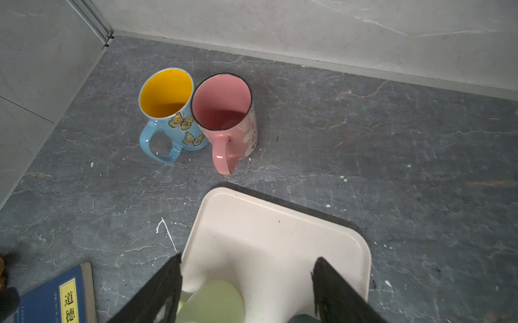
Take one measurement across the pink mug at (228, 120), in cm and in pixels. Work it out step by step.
True size ≈ 7.1 cm
Endpoints: (203, 132), (253, 110)
Apparent size = sqrt((253 - 203)^2 + (132 - 110)^2) = 55 px
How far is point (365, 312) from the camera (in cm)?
6.0
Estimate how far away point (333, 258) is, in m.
0.273
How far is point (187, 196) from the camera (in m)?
0.332
